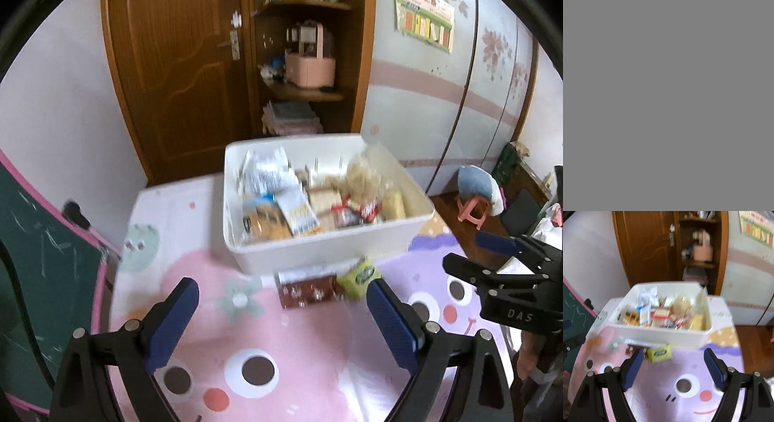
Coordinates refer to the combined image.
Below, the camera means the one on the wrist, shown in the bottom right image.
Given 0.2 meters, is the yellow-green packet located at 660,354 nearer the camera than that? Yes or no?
no

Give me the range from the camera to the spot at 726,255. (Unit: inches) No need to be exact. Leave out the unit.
22

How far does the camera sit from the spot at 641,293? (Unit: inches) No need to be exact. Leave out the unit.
16

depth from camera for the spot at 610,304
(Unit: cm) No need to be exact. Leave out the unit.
52

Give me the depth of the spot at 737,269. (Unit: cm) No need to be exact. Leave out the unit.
62

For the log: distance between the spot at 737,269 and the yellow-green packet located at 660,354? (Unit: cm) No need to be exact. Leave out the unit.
85

